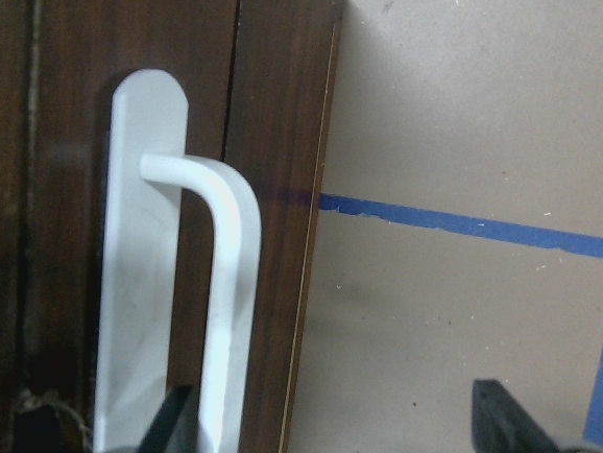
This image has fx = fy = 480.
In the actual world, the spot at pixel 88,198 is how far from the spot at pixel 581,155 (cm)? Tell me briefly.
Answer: approx 21.9 cm
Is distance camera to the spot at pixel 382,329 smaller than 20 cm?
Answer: no
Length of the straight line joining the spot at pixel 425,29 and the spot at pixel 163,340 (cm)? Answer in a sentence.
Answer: That's roughly 20.3 cm.
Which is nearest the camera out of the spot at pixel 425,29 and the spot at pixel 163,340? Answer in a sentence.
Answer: That's the spot at pixel 163,340.
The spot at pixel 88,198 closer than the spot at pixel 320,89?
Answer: yes
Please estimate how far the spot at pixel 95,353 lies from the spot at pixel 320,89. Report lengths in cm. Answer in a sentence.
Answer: It comes to 17.6 cm.
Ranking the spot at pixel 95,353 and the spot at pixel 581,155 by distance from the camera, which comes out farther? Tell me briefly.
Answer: Looks like the spot at pixel 581,155.
